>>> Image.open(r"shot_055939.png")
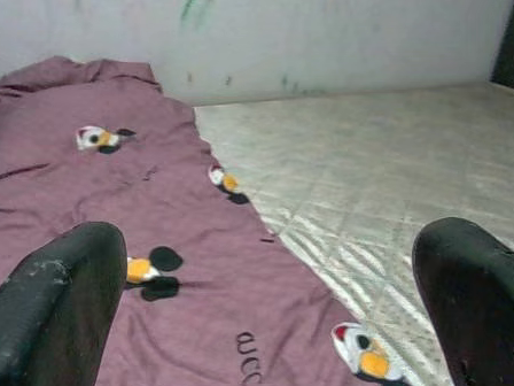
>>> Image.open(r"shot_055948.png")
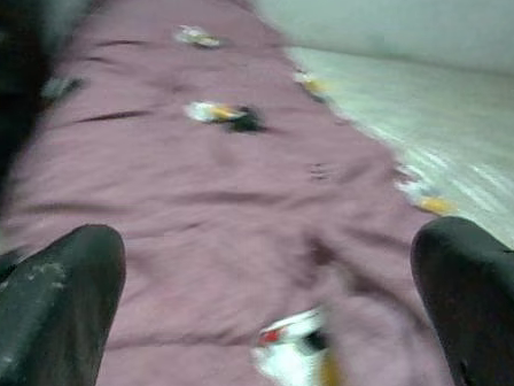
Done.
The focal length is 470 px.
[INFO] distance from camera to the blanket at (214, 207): 47.9 centimeters
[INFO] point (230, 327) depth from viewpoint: 32.8 centimeters
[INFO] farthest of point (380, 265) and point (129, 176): point (129, 176)
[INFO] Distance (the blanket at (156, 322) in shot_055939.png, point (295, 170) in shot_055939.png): 53.4 centimeters
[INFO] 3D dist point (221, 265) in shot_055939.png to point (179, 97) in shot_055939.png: 78.0 centimeters
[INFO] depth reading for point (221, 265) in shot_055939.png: 67.5 centimeters
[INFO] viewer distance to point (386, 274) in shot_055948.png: 34.7 centimeters
